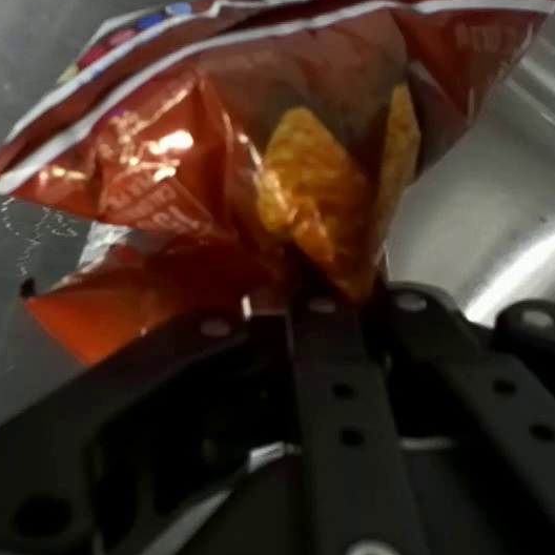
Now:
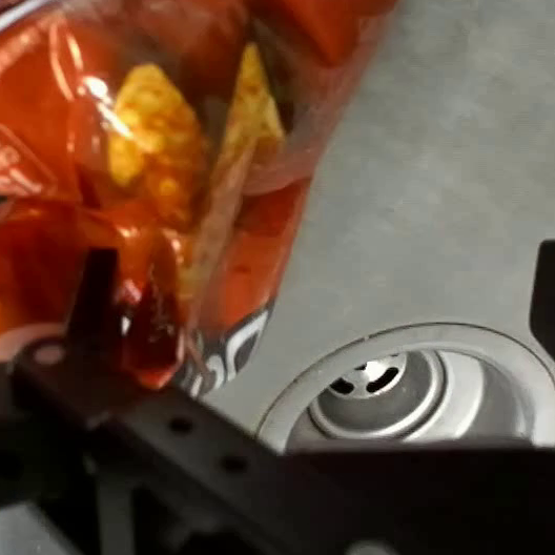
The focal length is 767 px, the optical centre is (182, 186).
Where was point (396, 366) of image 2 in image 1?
hidden
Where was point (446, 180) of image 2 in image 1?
hidden
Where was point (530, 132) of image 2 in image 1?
hidden
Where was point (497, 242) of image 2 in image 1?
hidden
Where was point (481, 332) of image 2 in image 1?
hidden
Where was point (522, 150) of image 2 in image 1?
hidden
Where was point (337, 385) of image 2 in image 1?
hidden
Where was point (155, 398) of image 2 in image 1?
on the gripper
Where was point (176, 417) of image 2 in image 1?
on the gripper
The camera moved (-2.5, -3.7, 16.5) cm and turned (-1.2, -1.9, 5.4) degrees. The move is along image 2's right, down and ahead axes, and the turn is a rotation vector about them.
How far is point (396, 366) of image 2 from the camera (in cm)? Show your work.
Match in image 1: hidden, so can't triangulate
Estimated depth ≈ 28.1 cm
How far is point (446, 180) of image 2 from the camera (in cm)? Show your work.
Match in image 1: hidden, so can't triangulate
Estimated depth ≈ 22.2 cm
